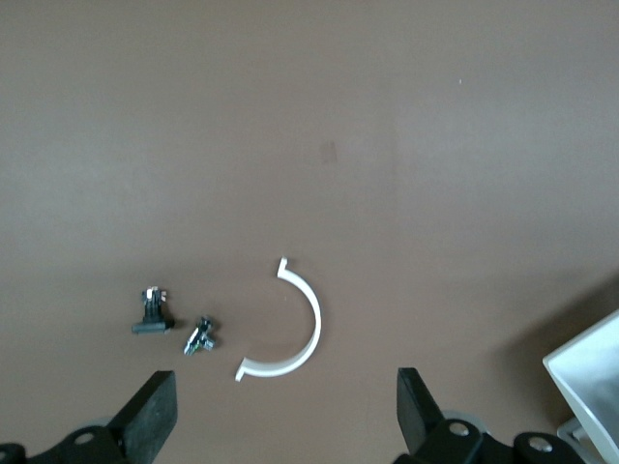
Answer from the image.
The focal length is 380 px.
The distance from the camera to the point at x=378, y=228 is 55.4 cm.
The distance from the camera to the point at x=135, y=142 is 53.5 cm.
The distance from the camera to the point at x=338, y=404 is 58.1 cm.
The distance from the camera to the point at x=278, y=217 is 55.0 cm.
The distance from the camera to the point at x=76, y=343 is 56.4 cm.
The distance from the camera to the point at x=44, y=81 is 52.5 cm.
